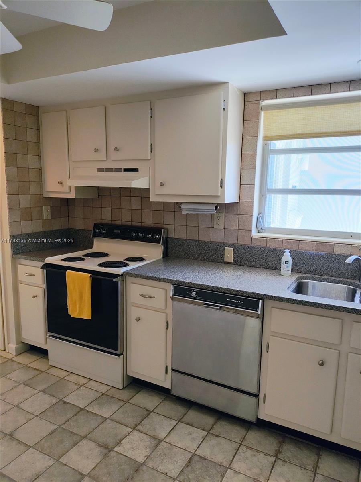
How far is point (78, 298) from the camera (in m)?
2.528
